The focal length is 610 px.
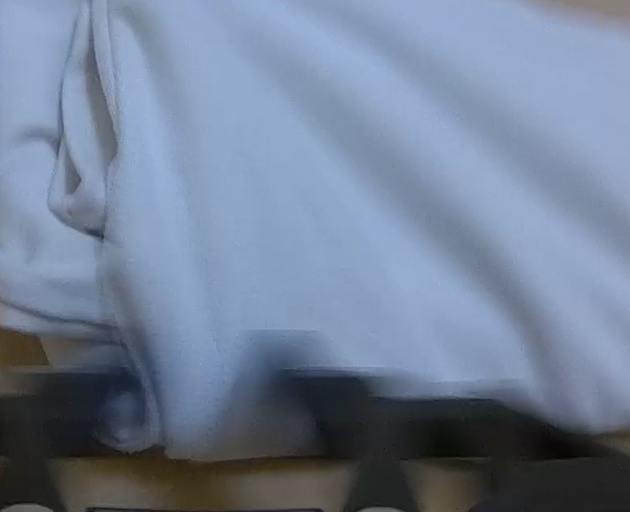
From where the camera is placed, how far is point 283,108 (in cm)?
18.7

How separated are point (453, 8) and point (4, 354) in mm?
223

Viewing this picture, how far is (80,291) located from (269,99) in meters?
0.082

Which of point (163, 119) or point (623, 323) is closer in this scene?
point (163, 119)

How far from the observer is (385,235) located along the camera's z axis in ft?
0.618

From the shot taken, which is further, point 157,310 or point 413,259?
point 413,259

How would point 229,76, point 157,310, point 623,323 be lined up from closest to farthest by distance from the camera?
point 157,310, point 229,76, point 623,323

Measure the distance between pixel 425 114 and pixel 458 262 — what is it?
2.08 inches

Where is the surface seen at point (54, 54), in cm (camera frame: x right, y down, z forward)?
(-8.6, -6.8, 18.3)

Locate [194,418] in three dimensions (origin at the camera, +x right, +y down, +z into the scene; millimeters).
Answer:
(-28, 40, 142)

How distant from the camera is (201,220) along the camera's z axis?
163mm

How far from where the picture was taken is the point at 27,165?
0.554 feet

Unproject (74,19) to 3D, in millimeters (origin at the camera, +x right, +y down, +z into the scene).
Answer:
(-82, -82, 188)

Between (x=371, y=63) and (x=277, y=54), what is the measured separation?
0.116 ft

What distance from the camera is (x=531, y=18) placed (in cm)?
28.1

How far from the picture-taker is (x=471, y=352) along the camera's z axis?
0.188 metres

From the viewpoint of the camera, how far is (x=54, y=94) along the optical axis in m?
0.179

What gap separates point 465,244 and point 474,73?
0.071 metres

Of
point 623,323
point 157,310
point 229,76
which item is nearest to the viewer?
point 157,310

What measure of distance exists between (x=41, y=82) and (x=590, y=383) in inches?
8.69

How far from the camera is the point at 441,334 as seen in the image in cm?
18.5

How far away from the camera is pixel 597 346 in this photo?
0.209 m
